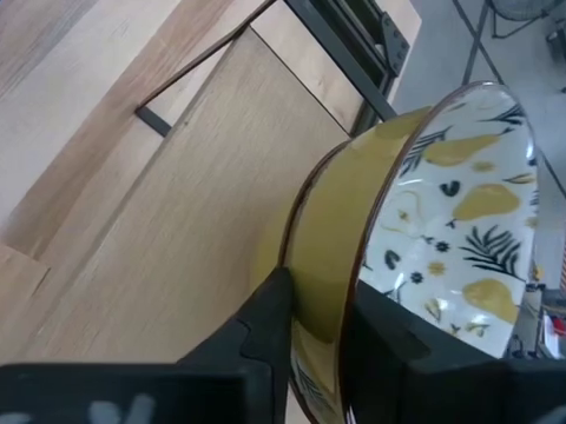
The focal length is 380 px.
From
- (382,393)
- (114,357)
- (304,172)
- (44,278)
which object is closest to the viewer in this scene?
(382,393)

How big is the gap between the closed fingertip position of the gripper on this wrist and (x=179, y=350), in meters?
0.07

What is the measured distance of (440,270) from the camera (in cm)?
17.0

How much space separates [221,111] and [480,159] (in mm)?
110

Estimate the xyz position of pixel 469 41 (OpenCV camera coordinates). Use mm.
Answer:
(1142, -1042, 2365)

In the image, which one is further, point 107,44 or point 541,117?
point 541,117

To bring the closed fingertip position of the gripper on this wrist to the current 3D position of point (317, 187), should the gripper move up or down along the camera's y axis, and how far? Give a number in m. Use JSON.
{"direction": "up", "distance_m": 0.026}

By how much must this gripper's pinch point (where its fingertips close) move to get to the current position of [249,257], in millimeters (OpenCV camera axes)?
(-23, 1, 63)

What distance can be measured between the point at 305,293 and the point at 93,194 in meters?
0.23

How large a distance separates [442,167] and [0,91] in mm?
266

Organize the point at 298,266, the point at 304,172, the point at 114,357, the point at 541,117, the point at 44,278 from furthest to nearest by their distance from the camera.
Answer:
the point at 541,117
the point at 44,278
the point at 304,172
the point at 114,357
the point at 298,266

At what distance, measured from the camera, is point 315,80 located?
425 millimetres

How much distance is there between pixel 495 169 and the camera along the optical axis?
0.15m

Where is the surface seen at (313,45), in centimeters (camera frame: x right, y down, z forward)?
(3.3, -18.5, 42.6)

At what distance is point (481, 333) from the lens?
0.528 feet

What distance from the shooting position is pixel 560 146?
312.4cm

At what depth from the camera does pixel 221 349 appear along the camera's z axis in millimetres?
62

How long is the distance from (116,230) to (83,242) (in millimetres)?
148

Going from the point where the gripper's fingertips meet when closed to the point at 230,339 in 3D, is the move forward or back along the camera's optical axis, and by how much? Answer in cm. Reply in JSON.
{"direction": "back", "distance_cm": 4.4}

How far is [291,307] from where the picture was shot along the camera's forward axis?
89 millimetres

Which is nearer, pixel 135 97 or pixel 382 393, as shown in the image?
pixel 382 393

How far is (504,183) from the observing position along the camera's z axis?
0.516ft

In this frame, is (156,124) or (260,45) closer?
(260,45)

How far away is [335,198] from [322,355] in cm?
3.8

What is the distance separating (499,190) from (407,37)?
0.43 m

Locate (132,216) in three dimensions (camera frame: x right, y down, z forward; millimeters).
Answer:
(-56, 2, 142)

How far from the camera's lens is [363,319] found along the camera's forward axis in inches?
3.01
